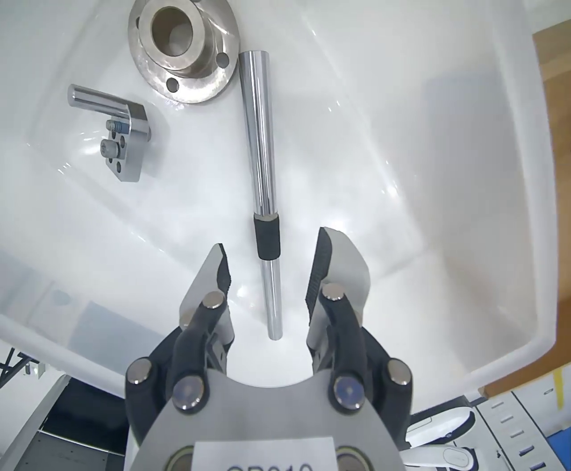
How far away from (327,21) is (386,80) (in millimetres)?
48

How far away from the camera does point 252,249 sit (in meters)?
0.184

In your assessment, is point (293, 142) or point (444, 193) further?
point (444, 193)

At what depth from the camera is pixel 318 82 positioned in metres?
0.123

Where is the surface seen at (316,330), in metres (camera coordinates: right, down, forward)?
(0.016, 0.040, 0.086)

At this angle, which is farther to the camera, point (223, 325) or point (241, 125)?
point (241, 125)

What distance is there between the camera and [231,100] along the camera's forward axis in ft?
0.421

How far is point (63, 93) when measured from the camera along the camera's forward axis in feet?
0.396

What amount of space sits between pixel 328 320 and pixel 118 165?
0.488 feet

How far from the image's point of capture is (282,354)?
10.13 inches

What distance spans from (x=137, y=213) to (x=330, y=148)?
0.499ft

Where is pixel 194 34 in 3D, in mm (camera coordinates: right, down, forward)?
(-42, -102, 102)

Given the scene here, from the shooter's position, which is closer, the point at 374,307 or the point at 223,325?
the point at 223,325

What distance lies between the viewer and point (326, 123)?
0.443ft

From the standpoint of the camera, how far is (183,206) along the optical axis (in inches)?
6.39

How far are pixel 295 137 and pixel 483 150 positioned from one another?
0.141 metres

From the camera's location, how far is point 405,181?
0.155 metres

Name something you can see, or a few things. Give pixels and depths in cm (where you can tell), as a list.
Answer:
- white bin (512,223)
- chrome rod (262,179): 14.2 cm
